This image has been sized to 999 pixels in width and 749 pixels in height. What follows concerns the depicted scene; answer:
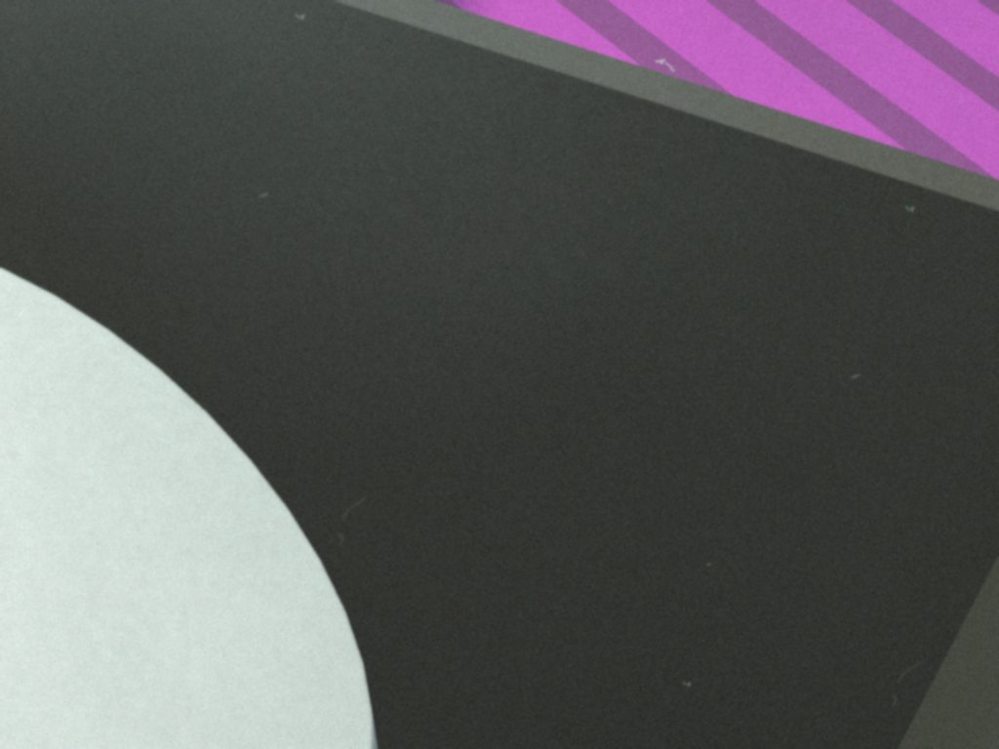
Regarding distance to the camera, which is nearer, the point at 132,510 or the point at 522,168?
the point at 132,510

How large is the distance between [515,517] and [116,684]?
0.389 ft

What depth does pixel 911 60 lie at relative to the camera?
33.02 inches

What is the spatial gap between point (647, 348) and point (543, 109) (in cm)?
3.5

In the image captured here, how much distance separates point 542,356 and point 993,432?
5.6cm

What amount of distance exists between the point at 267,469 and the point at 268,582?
81 mm

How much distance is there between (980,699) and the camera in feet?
1.343

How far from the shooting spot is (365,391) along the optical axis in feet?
1.341

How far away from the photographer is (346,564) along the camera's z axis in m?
0.423

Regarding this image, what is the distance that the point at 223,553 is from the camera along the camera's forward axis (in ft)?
1.093

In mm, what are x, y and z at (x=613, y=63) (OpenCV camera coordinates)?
(13, -36, 391)

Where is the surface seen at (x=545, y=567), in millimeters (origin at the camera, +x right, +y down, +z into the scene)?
(6, 24, 422)

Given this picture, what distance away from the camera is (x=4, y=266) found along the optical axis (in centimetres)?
40.0

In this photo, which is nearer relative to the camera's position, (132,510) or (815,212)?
(132,510)

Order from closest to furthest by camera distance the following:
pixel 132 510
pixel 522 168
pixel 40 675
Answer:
pixel 40 675 → pixel 132 510 → pixel 522 168

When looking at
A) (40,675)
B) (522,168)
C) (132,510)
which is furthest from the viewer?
(522,168)

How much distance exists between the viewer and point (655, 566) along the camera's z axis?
1.383 ft

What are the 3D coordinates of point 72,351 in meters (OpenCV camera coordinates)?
(-0.043, -0.002, 0.340)

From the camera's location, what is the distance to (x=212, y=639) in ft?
1.054

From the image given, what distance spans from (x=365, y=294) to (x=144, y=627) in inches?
3.70

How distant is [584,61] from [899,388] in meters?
0.057

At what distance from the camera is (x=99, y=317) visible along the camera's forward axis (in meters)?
0.404

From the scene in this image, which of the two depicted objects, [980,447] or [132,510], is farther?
[980,447]
